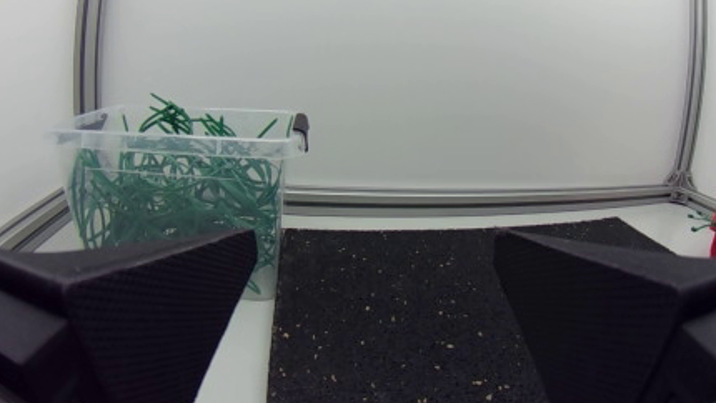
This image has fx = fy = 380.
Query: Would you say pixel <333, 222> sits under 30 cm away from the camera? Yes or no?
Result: no
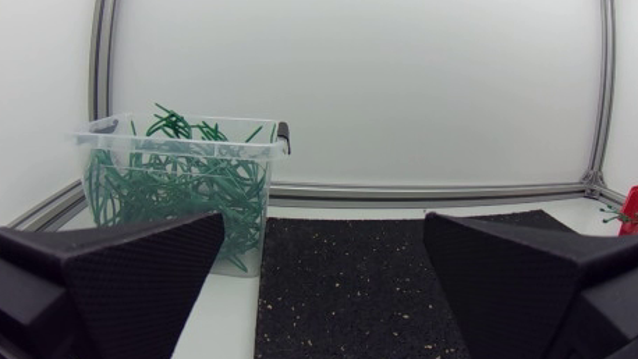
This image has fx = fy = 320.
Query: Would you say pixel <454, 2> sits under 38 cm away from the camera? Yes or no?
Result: no
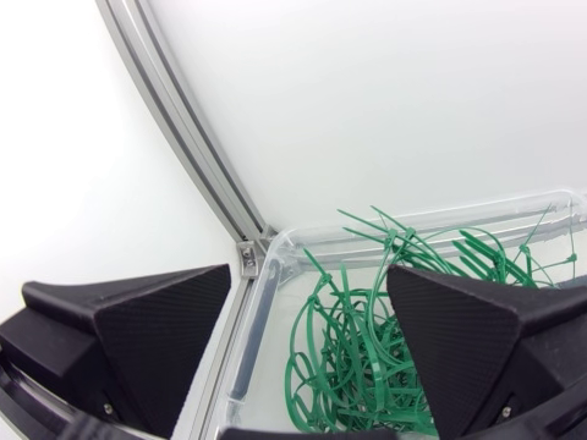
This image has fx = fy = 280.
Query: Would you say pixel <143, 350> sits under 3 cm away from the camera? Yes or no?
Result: no
